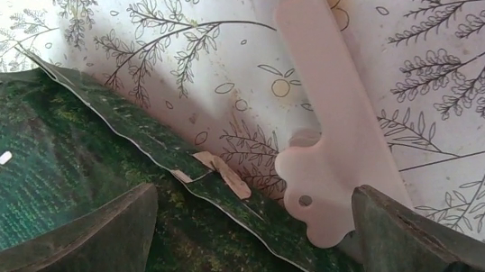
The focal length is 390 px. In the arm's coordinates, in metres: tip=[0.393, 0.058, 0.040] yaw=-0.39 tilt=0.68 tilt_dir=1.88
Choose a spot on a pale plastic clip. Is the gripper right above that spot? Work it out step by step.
Pale plastic clip: pixel (330, 149)
Spot straight below the gripper: (277, 171)
Error right in the image ~ 0.021 m
Error up in the image ~ 0.012 m
Image right, in the arm's axes = (cos(yaw), sin(yaw)) = (cos(-0.39), sin(-0.39)) = (0.925, -0.380)
Image up, in the arm's axes = (-sin(yaw), cos(yaw)) = (0.380, 0.925)
Move = error right * image right + error up * image up = 0.021 * (0.925, -0.380) + 0.012 * (0.380, 0.925) = (0.024, 0.003) m
Target = tip + move = (0.393, 0.058) + (0.024, 0.003) = (0.417, 0.061) m
Length of the move = sqrt(0.024**2 + 0.003**2) = 0.024 m
Lined up (within 0.02 m)? 0.024 >= 0.02, so no
